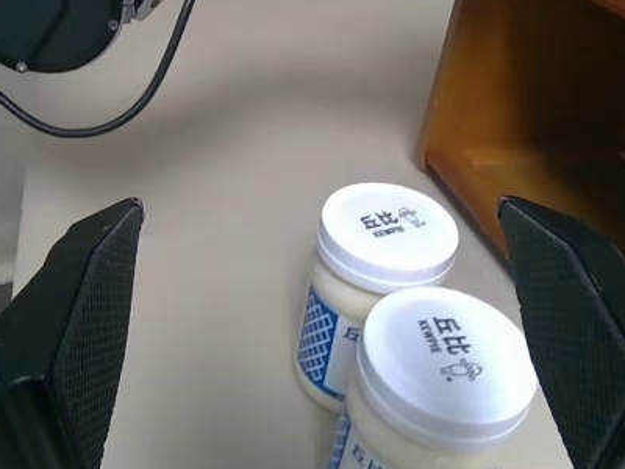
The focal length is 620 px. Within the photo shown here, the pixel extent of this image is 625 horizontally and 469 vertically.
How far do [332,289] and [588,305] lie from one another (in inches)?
6.53

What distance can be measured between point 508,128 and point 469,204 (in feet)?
0.238

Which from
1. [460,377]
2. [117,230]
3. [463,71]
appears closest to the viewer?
[117,230]

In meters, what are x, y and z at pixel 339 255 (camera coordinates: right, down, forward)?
(0.010, 0.008, 0.234)

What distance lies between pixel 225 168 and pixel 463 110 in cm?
16.3

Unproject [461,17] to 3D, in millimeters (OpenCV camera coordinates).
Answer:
(88, -127, 358)

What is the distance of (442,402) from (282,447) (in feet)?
0.368

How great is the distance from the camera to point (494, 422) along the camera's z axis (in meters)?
0.178

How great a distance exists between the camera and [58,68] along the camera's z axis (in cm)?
27.0

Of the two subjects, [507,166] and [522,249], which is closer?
[522,249]

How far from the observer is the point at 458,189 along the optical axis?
15.69 inches

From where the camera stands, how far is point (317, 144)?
45.5 centimetres

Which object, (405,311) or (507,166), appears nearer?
(405,311)

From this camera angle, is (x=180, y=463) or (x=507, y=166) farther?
(x=507, y=166)

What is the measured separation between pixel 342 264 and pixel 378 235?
0.018m

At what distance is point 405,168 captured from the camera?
447 millimetres

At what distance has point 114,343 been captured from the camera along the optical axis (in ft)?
0.295

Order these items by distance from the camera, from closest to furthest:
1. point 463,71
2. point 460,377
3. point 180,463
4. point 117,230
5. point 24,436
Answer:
point 24,436 < point 117,230 < point 460,377 < point 180,463 < point 463,71

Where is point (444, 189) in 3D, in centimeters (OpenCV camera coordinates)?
(9.0, -3.1, 42.9)

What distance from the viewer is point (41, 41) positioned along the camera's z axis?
10.21 inches

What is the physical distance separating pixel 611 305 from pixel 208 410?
226 millimetres

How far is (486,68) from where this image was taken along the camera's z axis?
0.385 m

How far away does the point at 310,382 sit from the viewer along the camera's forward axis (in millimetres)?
274
